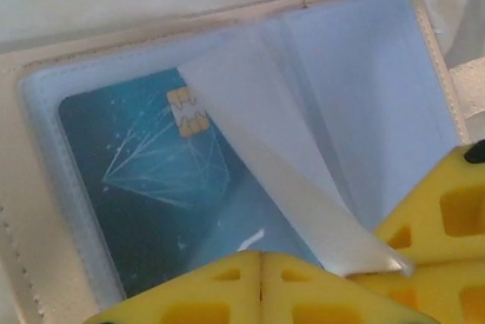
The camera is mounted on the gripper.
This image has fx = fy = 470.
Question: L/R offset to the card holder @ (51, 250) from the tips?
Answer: 0.043 meters to the left

